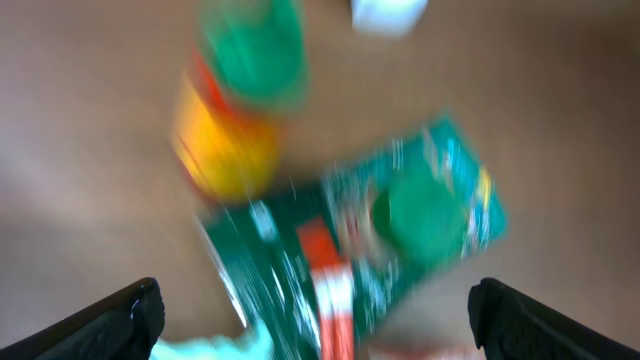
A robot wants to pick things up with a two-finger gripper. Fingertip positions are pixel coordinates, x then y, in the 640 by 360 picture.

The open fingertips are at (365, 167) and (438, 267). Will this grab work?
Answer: Yes

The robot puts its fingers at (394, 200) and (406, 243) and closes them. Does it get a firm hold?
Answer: No

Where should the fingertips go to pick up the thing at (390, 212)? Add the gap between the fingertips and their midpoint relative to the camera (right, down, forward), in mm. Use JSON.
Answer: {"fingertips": [[382, 173], [418, 273]], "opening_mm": 75, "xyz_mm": [57, 29, 234]}

